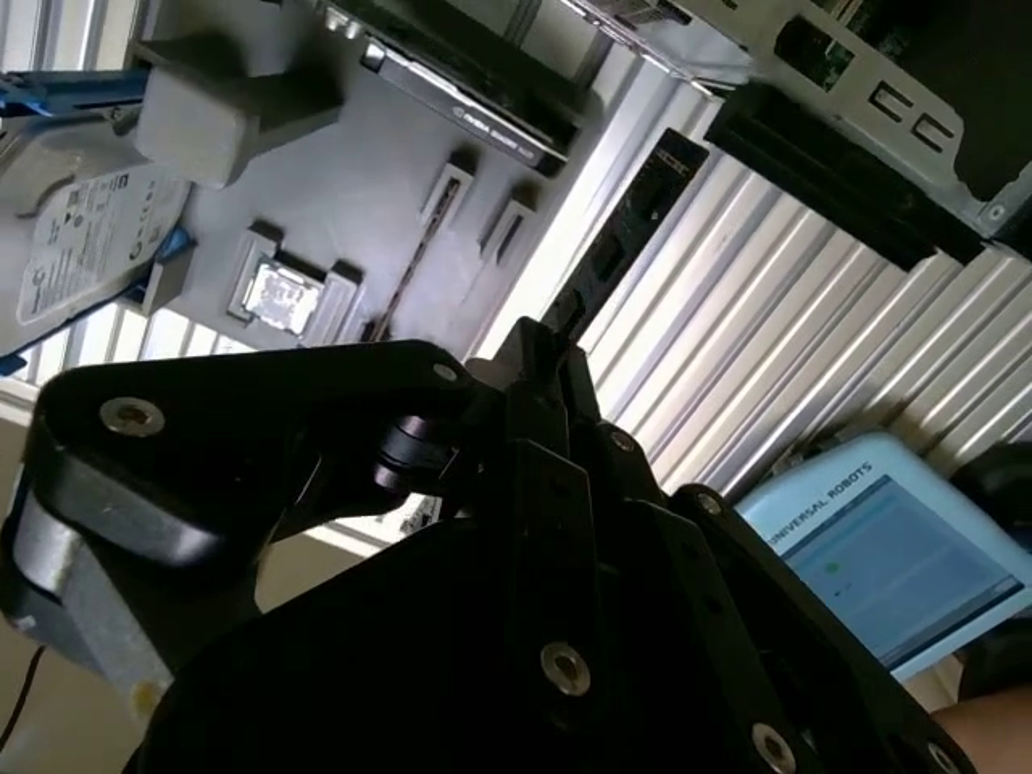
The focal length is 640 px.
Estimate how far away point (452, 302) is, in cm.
36.6
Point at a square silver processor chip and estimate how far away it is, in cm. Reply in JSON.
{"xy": [281, 297], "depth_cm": 35.2}
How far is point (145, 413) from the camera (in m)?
0.073
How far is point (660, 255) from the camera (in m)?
0.356
